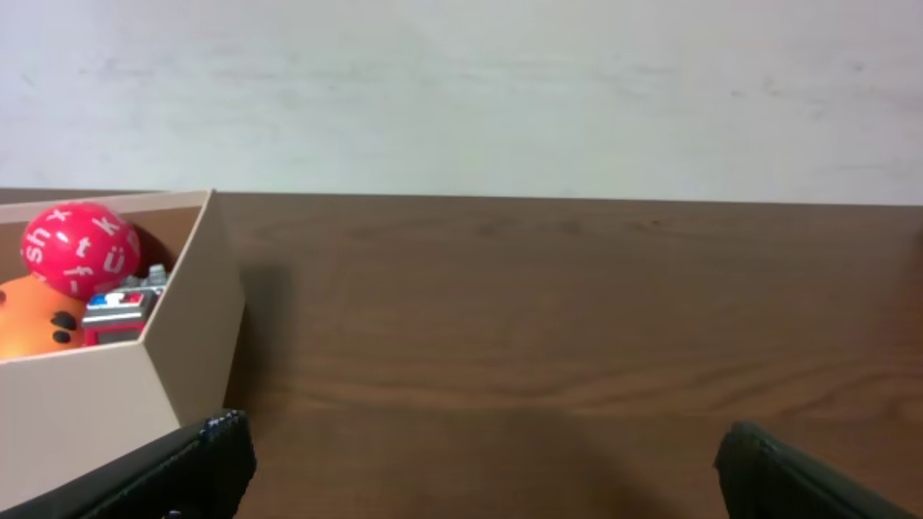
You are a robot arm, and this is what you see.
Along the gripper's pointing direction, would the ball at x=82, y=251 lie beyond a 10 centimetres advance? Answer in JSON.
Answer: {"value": true}
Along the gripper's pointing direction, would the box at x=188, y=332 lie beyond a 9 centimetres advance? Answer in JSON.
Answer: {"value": true}
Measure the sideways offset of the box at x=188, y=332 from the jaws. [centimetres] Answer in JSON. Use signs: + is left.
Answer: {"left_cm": 16.3}
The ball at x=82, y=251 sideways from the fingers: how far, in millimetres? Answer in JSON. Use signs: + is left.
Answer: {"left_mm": 252}
